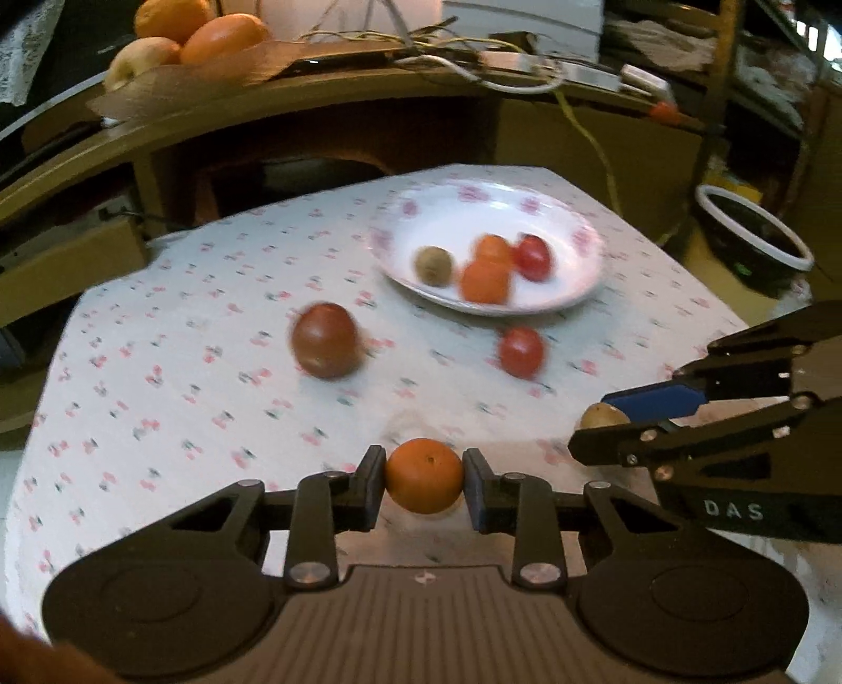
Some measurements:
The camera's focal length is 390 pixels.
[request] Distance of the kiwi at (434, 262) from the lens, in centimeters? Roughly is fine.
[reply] 25cm
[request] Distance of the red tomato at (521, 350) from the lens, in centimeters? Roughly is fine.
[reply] 21cm
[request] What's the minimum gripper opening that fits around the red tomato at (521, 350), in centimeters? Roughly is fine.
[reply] 3cm
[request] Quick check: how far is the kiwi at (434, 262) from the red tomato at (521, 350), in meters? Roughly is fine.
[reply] 0.08m
